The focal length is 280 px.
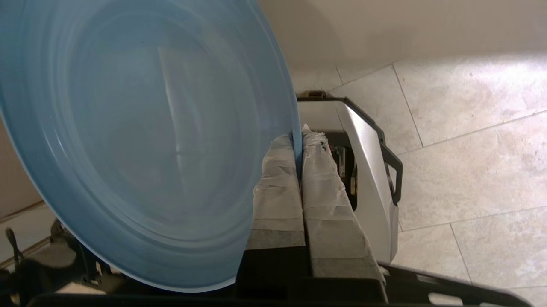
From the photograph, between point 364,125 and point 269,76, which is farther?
point 364,125

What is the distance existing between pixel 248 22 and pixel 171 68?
6.8cm

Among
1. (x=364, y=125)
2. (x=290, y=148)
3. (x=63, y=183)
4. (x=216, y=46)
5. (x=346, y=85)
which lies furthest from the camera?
(x=346, y=85)

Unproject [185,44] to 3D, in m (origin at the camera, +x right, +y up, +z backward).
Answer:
(-0.053, 0.065, -0.162)

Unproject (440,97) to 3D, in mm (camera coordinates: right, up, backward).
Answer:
(573, 198, -944)

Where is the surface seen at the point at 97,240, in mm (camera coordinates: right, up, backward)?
(-122, -59, -187)

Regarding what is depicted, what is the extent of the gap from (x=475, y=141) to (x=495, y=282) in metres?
0.594

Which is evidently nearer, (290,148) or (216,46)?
(290,148)

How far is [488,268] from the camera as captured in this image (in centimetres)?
108.3

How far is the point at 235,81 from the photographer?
158 mm

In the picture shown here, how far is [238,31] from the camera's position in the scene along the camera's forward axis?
0.456 ft

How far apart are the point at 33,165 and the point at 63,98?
0.048 metres

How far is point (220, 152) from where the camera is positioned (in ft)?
0.592

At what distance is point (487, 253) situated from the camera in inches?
41.87

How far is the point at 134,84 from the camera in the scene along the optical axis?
18.2 cm

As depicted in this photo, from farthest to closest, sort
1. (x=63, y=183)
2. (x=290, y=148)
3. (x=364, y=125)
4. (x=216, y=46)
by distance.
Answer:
(x=364, y=125)
(x=63, y=183)
(x=216, y=46)
(x=290, y=148)

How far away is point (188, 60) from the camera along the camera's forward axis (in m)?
0.166

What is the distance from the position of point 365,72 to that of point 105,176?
975mm

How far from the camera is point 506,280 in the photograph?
3.521 ft

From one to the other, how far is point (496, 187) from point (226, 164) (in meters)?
1.153

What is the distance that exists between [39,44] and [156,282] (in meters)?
0.162

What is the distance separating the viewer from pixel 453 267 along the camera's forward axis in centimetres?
113.1

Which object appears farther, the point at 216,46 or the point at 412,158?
the point at 412,158
